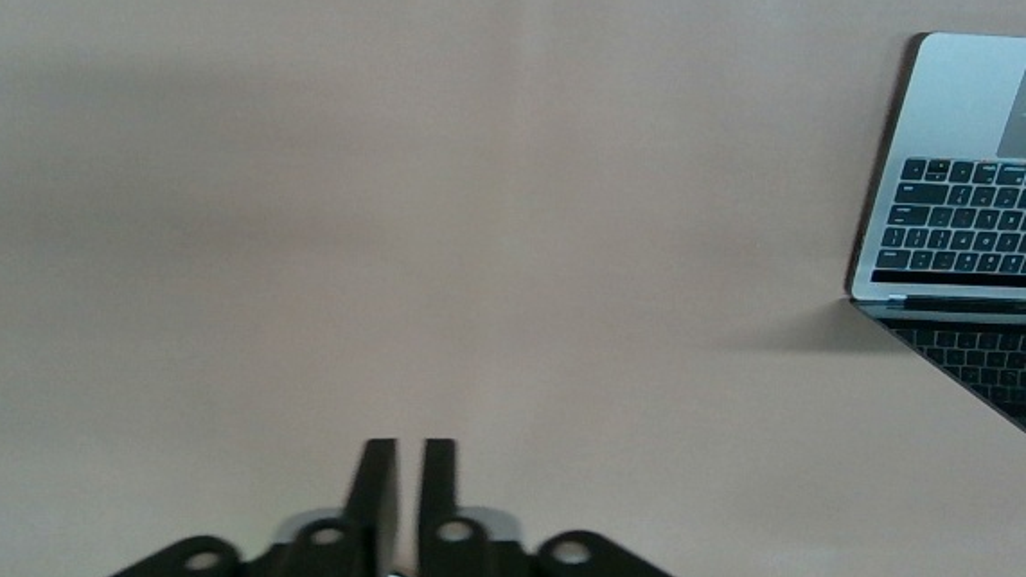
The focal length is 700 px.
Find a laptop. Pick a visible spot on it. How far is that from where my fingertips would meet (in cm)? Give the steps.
Where the fingertips would meet: pixel (412, 479), depth ≈ 16.4 cm
Laptop: pixel (940, 252), depth ≈ 55.2 cm
Forward = object depth − fingertip depth = 55.2 − 16.4 = 38.8 cm
Right of the fingertips ≈ 39.8 cm
Down from the fingertips ≈ -3.3 cm
Straight-line distance = √(forward² + right² + down²) = √(38.8² + 39.8² + (-3.3)²) = 55.7 cm
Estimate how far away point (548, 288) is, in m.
0.552
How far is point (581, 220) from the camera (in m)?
0.533
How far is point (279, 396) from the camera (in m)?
0.576
